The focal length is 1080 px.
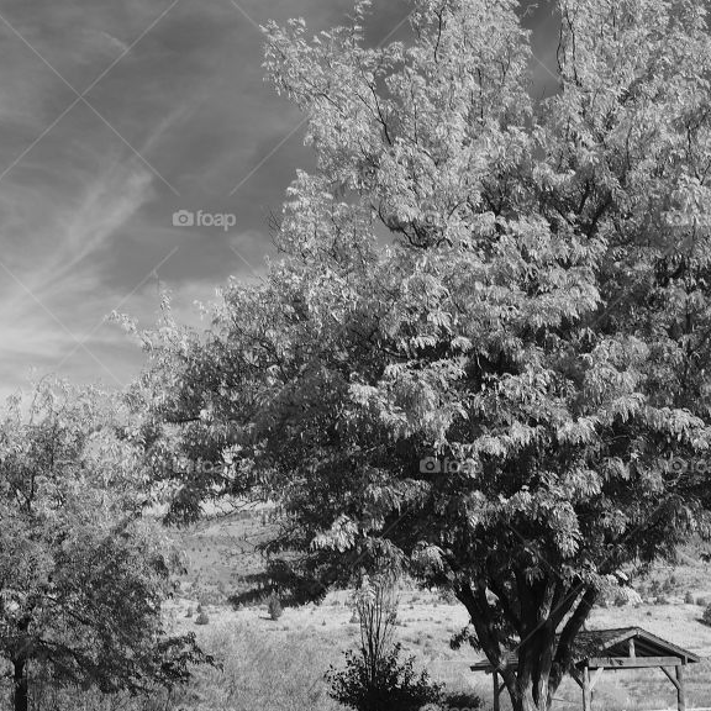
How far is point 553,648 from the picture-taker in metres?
20.0

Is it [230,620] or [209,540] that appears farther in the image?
[230,620]

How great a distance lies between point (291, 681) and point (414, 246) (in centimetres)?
2951

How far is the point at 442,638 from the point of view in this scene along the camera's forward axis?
6981 centimetres

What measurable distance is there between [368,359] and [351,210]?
99.8 inches

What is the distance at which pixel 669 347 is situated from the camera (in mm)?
15011

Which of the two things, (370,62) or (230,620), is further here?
(230,620)

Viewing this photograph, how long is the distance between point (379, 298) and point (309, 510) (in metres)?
3.49

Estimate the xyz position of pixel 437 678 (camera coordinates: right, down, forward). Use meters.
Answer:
(3.97, 15.70, 51.56)

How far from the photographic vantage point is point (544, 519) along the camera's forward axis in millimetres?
15300

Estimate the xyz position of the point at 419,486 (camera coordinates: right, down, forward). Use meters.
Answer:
(0.88, 1.82, 14.92)

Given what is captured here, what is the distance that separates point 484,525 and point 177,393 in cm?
579

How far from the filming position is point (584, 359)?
47.3 feet

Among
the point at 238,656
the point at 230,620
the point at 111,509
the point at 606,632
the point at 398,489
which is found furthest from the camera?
the point at 230,620

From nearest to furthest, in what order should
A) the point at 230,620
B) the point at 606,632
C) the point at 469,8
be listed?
the point at 469,8, the point at 606,632, the point at 230,620

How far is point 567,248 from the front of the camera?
593 inches

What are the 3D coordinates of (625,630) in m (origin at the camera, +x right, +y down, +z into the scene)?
(8.93, 9.09, 34.87)

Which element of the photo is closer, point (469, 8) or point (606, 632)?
point (469, 8)

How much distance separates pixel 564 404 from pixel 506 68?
6.51 meters

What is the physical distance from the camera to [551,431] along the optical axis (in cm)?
1468

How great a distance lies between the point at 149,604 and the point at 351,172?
51.0 feet

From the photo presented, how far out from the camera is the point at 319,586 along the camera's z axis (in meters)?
18.0

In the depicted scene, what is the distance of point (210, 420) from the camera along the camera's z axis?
17.1 metres
